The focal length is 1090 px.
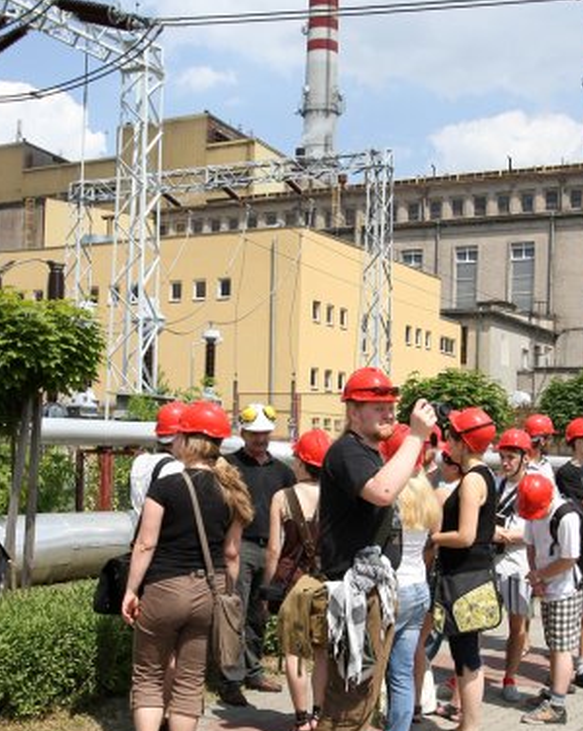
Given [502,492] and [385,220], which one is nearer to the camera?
[502,492]

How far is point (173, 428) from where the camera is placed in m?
6.45

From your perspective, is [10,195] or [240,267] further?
[10,195]

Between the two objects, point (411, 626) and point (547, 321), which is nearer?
point (411, 626)

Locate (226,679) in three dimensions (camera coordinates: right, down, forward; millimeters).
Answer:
(-423, 2039, 7062)

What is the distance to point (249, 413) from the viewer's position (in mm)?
7143

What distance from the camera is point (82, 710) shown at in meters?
6.52

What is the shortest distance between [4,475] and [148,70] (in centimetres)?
1389

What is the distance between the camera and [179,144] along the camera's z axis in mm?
63901

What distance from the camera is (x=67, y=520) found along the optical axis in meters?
9.51

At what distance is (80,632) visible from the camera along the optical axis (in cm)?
633

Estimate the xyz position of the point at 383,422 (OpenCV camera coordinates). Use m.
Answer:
(0.41, 0.26, 4.88)

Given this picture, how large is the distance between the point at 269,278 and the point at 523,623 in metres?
38.3

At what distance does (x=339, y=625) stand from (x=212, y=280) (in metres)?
43.2

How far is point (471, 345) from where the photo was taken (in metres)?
56.9

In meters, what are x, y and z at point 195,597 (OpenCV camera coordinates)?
(-0.47, 1.13, 5.29)

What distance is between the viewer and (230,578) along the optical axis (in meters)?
5.61

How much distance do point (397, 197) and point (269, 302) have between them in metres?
28.2

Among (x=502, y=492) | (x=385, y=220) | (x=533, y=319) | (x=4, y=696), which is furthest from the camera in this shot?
(x=533, y=319)

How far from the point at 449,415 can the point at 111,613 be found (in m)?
2.20

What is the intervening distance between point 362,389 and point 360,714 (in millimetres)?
1423

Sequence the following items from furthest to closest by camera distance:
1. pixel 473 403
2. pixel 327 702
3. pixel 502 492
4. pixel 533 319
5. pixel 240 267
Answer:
pixel 533 319
pixel 240 267
pixel 473 403
pixel 502 492
pixel 327 702

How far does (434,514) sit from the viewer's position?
574 centimetres
